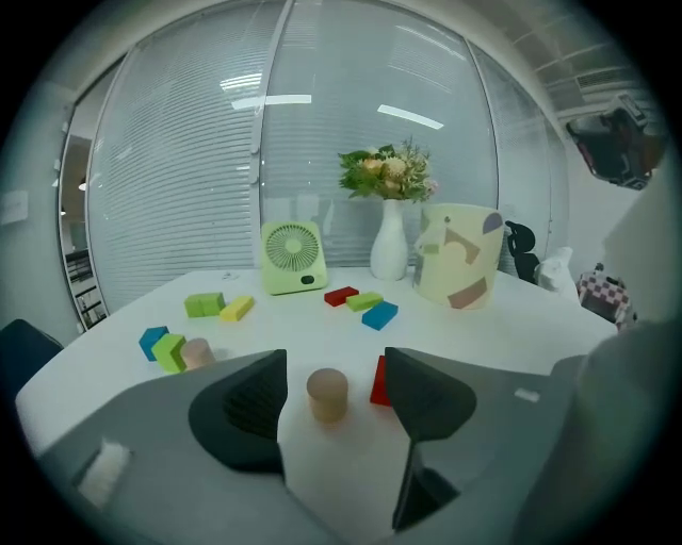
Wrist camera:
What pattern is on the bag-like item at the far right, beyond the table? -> A pink and dark checkered pattern.
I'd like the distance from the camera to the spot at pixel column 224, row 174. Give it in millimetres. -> 391 mm.
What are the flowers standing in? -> The flowers are in a white vase on the table.
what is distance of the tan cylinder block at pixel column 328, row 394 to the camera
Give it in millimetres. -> 90 mm.
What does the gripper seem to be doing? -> It seems to be reaching to pick up a small block from the white table.
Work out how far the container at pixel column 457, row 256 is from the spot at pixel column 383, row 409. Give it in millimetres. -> 253 mm.
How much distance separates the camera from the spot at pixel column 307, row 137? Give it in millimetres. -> 410 mm.
